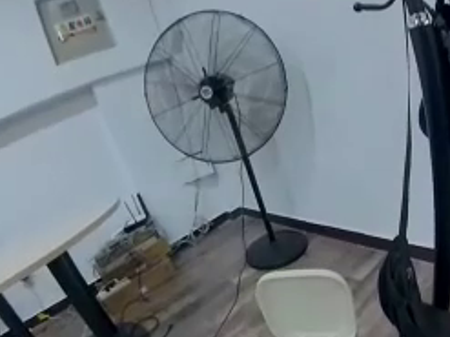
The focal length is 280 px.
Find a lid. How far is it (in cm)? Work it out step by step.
Position in the image: (301, 305)
Opposite edges: (259, 306), (354, 306)
Size in the image = 354 - 259 = 95 px
Actual size ≈ 19.3 cm
Depth = focal length * actual size / size in the image = 280 * 19.3 / 95 = 56.9 cm
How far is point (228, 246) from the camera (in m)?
2.17
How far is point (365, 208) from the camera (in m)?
1.42
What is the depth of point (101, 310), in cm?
158.7
